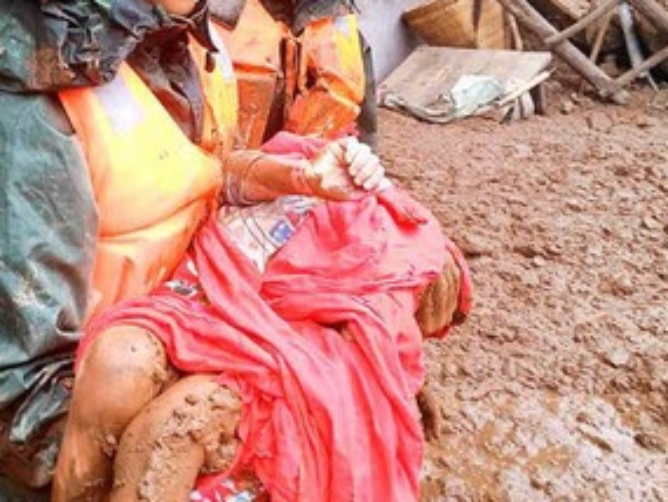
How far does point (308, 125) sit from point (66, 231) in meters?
1.44

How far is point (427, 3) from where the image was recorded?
313 inches

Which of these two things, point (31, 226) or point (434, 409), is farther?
point (434, 409)

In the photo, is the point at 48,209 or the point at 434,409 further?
the point at 434,409

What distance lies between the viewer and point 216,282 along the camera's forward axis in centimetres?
156

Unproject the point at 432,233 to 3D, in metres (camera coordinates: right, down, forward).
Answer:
(0.16, -0.03, 1.87)

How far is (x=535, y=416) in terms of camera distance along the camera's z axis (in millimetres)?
3385

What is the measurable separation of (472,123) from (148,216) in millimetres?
5368

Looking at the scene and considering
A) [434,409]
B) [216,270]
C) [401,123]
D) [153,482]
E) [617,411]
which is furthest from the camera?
[401,123]

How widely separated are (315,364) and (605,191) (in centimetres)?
407

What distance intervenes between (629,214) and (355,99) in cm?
229

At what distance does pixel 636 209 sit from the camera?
16.4 ft

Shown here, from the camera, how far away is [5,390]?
1.48 m

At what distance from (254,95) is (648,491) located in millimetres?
1490

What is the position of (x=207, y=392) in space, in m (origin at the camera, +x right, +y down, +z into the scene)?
(-0.16, 0.18, 1.35)

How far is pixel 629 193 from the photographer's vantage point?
525cm

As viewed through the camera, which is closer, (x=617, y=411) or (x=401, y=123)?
(x=617, y=411)

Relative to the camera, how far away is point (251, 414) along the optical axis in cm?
141

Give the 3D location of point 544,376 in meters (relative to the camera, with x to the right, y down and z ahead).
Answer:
(0.67, 0.40, 3.62)

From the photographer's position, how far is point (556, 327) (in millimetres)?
3921

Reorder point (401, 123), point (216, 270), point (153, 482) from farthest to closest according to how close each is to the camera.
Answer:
point (401, 123)
point (216, 270)
point (153, 482)

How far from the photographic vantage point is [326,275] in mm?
1659

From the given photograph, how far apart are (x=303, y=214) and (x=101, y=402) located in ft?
1.85
